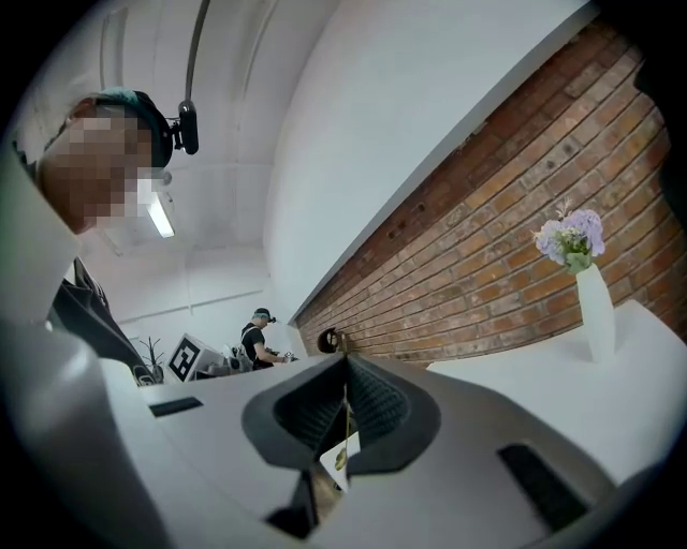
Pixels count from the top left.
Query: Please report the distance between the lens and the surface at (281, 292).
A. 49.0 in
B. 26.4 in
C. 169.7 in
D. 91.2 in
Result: D. 91.2 in
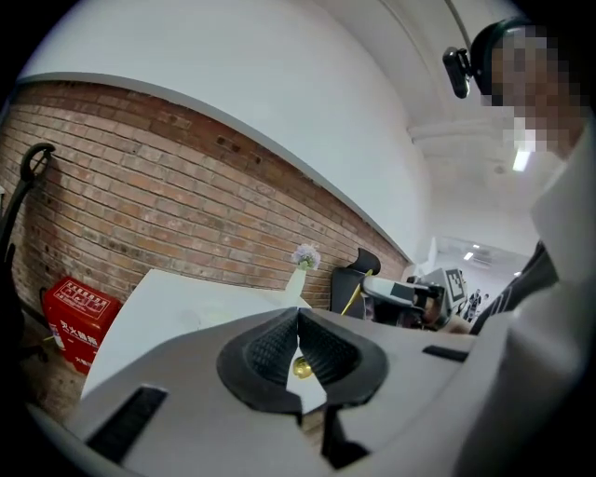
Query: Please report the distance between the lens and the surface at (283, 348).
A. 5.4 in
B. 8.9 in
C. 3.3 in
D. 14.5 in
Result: C. 3.3 in
